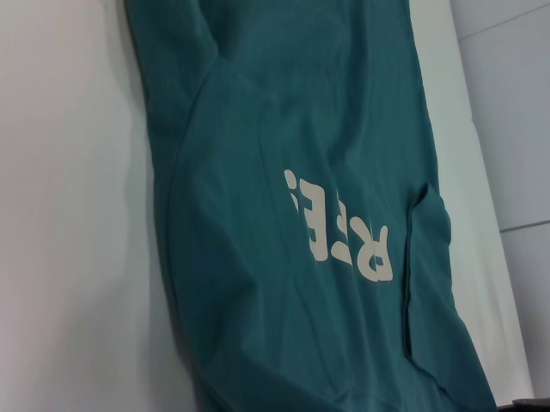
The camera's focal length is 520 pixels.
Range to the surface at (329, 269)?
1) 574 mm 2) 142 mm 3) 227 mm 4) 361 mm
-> 4
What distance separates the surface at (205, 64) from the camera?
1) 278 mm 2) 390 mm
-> 1
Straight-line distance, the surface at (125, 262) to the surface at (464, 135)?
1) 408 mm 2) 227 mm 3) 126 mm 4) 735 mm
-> 4
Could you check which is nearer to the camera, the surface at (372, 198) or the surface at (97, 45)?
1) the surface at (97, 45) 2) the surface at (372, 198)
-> 1
